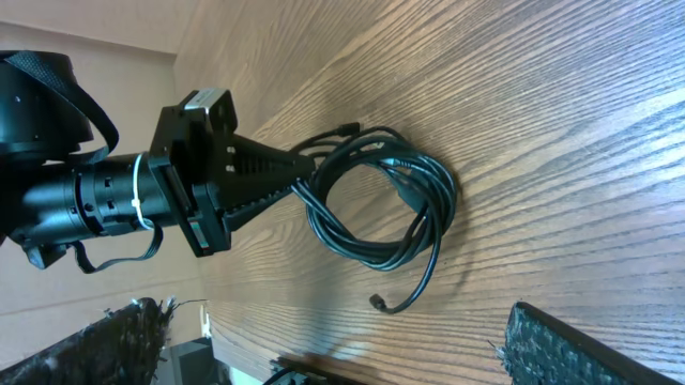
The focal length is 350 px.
(1) In this picture, how far from the camera is the coil (m)?
Solution: 0.346 meters.
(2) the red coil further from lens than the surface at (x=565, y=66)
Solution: Red coil not visible.
(3) If I drew a straight line from the surface at (x=174, y=203) to the surface at (x=132, y=262), how long would it be (m)?
Solution: 0.717 meters.
(4) Farther one, the surface at (x=50, y=95) or the surface at (x=647, y=231)?
Solution: The surface at (x=50, y=95).
